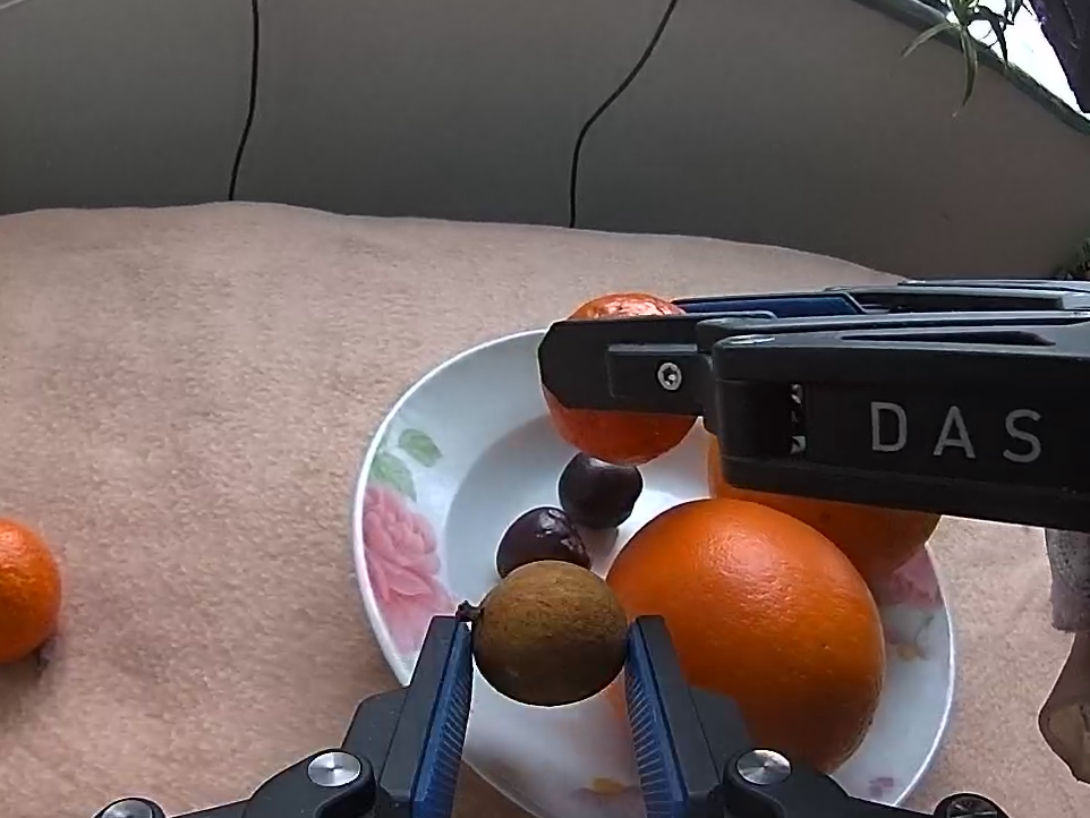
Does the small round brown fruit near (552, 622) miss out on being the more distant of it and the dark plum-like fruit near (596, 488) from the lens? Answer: Yes
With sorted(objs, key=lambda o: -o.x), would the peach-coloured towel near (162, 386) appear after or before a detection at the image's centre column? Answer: After
